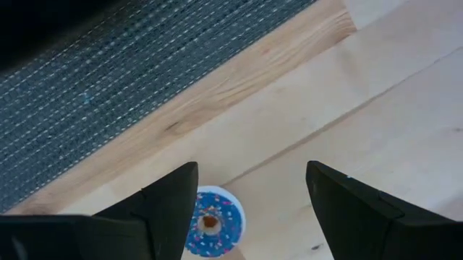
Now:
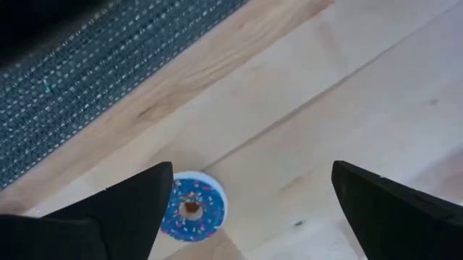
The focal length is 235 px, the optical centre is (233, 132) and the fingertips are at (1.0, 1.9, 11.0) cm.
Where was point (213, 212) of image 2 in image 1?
[231, 228]
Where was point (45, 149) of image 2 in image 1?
[78, 156]
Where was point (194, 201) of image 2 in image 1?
[213, 216]
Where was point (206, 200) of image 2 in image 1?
[225, 215]
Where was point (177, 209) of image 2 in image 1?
[196, 223]
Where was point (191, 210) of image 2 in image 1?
[209, 225]
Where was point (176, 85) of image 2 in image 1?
[203, 102]
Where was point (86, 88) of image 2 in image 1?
[121, 101]
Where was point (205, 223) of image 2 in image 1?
[223, 239]
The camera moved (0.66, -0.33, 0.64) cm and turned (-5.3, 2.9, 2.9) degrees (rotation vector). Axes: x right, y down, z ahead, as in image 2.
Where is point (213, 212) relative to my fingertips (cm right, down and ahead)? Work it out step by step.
Match in image 1: (231, 228)
Lens distortion: small
Without the rotation = (231, 228) rotated by (5.3, -2.9, -2.9) degrees = (224, 204)
Parallax in x = 224 - 213 = 11 px
Pixels from centre = 224 - 233 = -9 px
Depth = (focal length * move right - pixels from centre * move ahead) / parallax = (235 * 0.66 - (-9) * 0.64) / 11 = (155.1 - (-5.76)) / 11 = 160.86 / 11 = 14.6 cm
Right of the camera = (x - centre x) * depth / focal length = (213 - 233) * 14.6 / 235 = -1.2 cm
Down from the camera = (y - centre y) * depth / focal length = (212 - 132) * 14.6 / 235 = 5.0 cm
Offset = (right, down, depth) - fingertips = (-1.2, 5.0, 14.6) - (1.0, 1.9, 11.0) = (-2.2, 3.1, 3.6) cm
If I closed now, would that point be between the fingertips? no
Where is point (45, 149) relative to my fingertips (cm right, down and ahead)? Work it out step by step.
Match in image 1: (78, 156)
Lens distortion: small
Without the rotation = (78, 156) rotated by (5.3, -2.9, -2.9) degrees = (62, 143)
Parallax in x = 62 - 45 = 17 px
Pixels from centre = 62 - 233 = -171 px
Depth = (focal length * move right - pixels from centre * move ahead) / parallax = (235 * 0.66 - (-171) * 0.64) / 17 = (155.1 - (-109.44)) / 17 = 264.54 / 17 = 15.6 cm
Right of the camera = (x - centre x) * depth / focal length = (45 - 233) * 15.6 / 235 = -12.5 cm
Down from the camera = (y - centre y) * depth / focal length = (149 - 132) * 15.6 / 235 = 1.1 cm
Offset = (right, down, depth) - fingertips = (-12.5, 1.1, 15.6) - (1.0, 1.9, 11.0) = (-13.5, -0.8, 4.6) cm
If I closed now, would that point be between the fingertips? no
